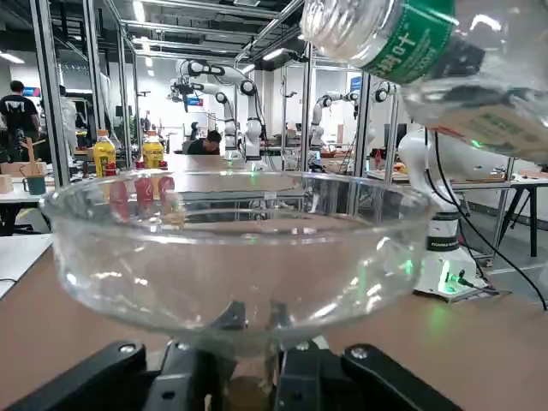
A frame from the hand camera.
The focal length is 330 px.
Prompt: whether the spot at pixel (266, 217) is farther from the viewer than the drink located at (402, 43)
Reply YES or NO.
Response: NO

Prompt: Which is at less depth: the spot at pixel (402, 279) or the spot at pixel (443, 71)?
Response: the spot at pixel (402, 279)

Prompt: depth from camera for the spot at pixel (459, 214)
I need it in centimeters. Round it. Don't use digits.
Response: seventy-eight centimetres

Prompt: What's the distance from my viewpoint to the spot at pixel (32, 253) (centimeters)? Round it. Don't use digits.
Response: ninety-seven centimetres

Prompt: The spot at pixel (377, 35) is how far from the camera (centimeters)? Round it. Don't use digits.
Response: twenty-seven centimetres

